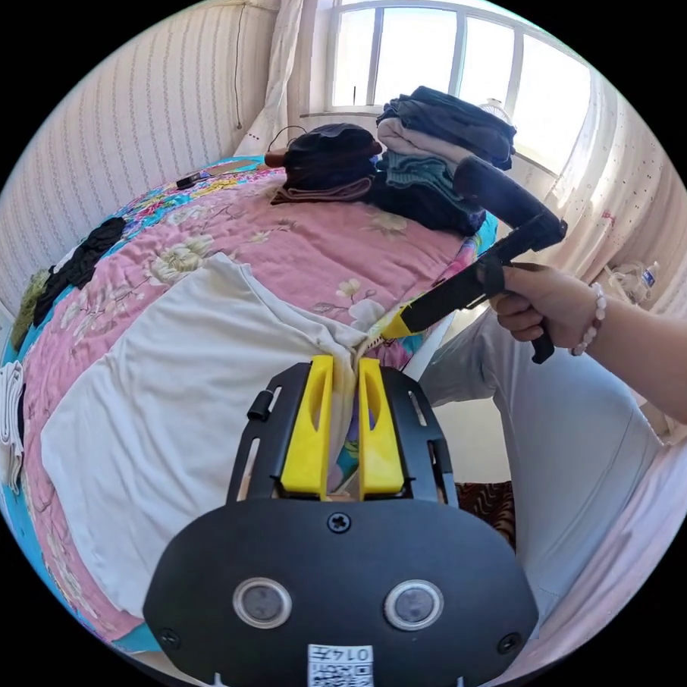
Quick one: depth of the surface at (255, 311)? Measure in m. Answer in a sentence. Seen from the camera, the surface at (255, 311) lies at a depth of 0.271 meters.
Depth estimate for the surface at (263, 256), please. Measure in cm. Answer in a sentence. The surface at (263, 256) lies at roughly 38.5 centimeters from the camera.
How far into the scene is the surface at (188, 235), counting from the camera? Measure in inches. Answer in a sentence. From the viewpoint of this photo, the surface at (188, 235) is 18.6 inches away.
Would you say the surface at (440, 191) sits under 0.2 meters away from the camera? No.
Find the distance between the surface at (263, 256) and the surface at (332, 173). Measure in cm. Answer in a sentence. A straight line from the surface at (263, 256) to the surface at (332, 173) would be 37.8 centimeters long.
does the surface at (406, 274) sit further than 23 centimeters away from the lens Yes.
